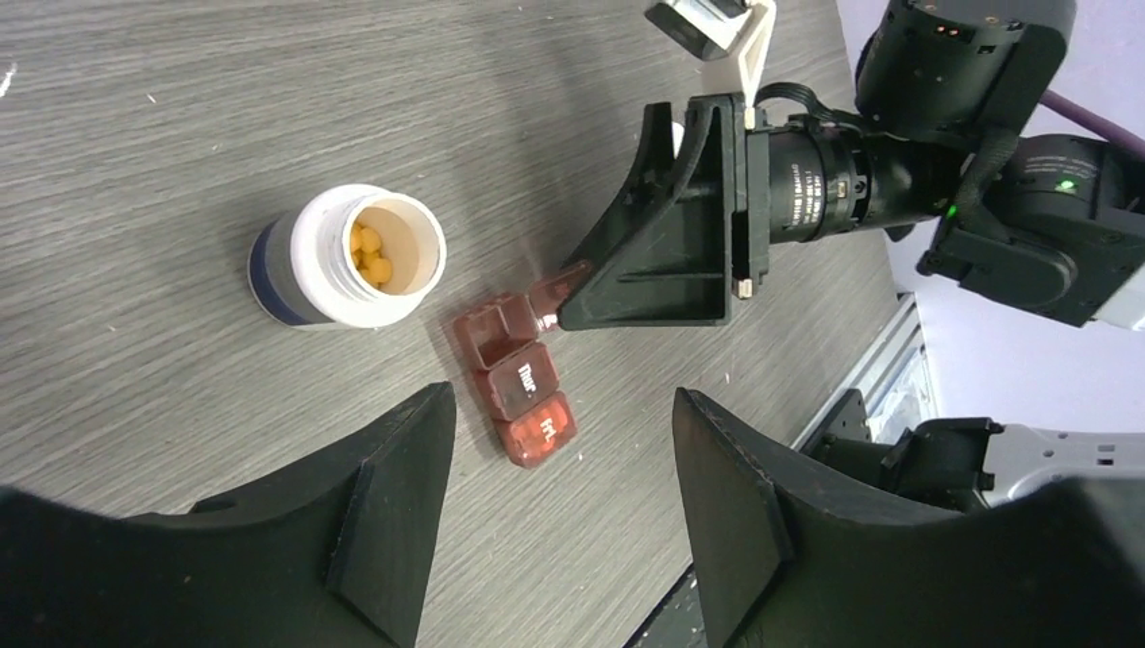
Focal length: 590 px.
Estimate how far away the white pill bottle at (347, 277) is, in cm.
19.8
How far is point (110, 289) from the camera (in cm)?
20.4
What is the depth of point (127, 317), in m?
0.207
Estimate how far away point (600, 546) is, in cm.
35.9
